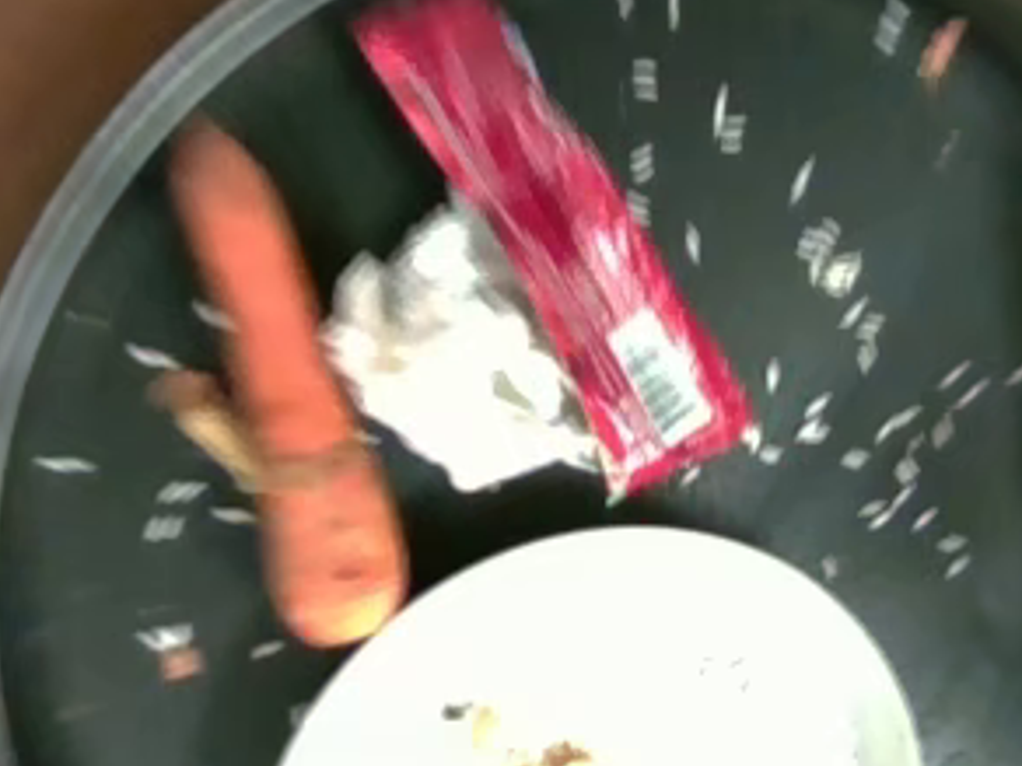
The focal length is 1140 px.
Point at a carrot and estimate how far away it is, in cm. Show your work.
Position in the image: (323, 494)
Endpoints: (233, 141), (355, 641)
Apparent size = sqrt((355 - 233)^2 + (641 - 141)^2) = 515 px
Real size ≈ 12.0 cm
Depth = focal length * real size / apparent size = 1140 * 12.0 / 515 = 26.6 cm
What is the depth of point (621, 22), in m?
0.295
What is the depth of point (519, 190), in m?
0.279
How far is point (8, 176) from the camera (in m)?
0.266
